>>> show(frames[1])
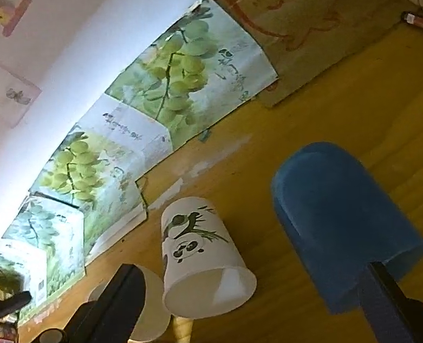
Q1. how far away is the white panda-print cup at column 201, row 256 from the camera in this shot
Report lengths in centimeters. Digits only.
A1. 22.9

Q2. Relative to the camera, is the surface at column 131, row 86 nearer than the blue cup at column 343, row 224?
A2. No

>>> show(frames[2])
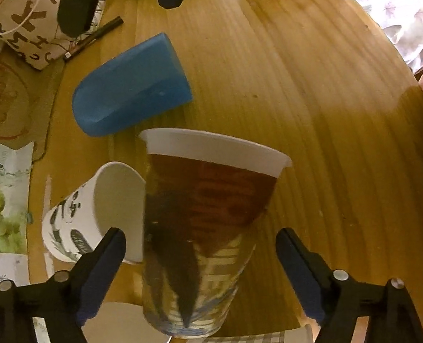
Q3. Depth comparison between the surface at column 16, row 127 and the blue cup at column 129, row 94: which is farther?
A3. surface at column 16, row 127

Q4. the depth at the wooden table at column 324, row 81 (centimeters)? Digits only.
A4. 17.6

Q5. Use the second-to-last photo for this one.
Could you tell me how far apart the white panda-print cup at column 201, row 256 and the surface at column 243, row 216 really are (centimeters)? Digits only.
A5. 7.7

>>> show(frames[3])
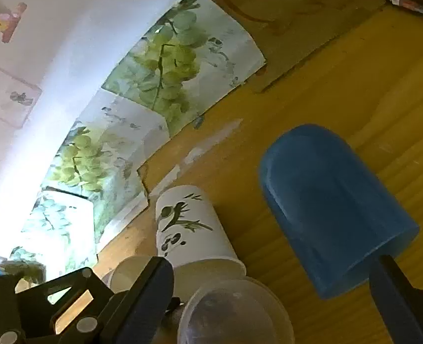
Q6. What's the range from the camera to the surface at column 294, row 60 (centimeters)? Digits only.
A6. 27.7

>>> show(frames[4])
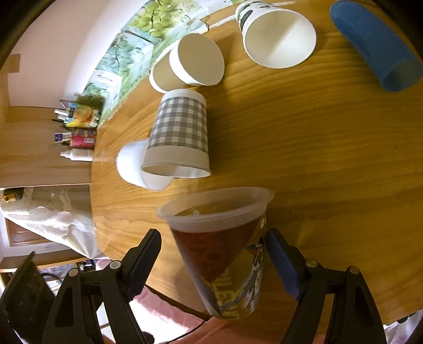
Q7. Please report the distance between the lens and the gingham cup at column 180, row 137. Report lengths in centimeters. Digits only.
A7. 13.3

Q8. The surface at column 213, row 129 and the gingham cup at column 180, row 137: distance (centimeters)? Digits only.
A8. 5.8

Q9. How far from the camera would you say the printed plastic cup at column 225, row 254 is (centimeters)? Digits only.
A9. 8.7

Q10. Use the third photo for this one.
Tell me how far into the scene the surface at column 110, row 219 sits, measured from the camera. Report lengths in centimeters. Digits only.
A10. 43.5

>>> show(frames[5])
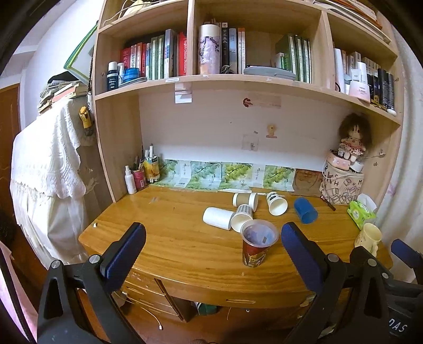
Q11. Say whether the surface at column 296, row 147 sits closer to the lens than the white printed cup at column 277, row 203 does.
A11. No

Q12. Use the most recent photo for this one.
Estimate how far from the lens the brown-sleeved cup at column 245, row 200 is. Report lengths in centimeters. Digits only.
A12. 56.8

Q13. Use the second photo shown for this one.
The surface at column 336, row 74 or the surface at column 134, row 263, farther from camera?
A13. surface at column 336, row 74

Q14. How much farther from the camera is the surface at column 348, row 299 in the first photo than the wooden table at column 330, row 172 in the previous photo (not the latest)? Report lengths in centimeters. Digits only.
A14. 5.4

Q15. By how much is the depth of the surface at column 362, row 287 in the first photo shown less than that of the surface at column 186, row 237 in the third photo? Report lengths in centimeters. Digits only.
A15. 11.6

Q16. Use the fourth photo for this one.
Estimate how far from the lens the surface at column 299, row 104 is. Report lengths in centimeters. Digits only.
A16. 12.4

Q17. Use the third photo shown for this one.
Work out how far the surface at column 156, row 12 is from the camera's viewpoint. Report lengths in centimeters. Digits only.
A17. 28.2

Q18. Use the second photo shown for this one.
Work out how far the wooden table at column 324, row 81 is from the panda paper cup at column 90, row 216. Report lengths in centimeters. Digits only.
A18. 21.7

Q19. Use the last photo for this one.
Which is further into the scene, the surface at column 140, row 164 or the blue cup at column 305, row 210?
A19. surface at column 140, row 164

